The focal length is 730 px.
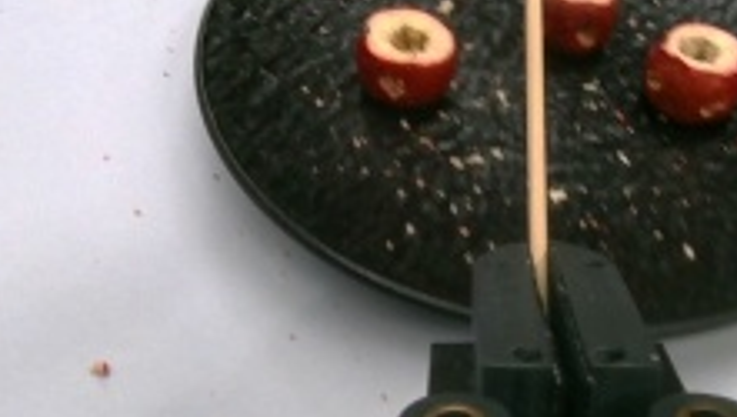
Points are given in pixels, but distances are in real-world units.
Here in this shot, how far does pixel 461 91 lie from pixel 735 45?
8.4cm

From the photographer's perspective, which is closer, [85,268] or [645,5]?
[85,268]

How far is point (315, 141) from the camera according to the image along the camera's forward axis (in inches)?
8.02

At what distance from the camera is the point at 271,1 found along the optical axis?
239 mm

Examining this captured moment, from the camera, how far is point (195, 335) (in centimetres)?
18.2

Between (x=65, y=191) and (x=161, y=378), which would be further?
(x=65, y=191)

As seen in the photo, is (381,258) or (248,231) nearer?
(381,258)

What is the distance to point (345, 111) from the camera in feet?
0.708

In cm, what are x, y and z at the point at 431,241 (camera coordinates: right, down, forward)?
(1.6, 0.8, 18.0)

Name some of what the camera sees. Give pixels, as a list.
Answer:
- thin wooden skewer [531,78]

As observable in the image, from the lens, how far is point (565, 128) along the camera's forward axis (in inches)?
8.52

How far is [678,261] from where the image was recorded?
175 mm

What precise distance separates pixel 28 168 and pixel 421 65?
115 millimetres

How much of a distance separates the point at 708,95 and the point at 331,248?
0.121 m

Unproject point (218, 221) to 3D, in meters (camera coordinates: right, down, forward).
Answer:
(-0.040, 0.004, 0.205)

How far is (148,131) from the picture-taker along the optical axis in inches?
8.98

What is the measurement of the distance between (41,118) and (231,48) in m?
0.062

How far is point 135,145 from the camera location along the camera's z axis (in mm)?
225
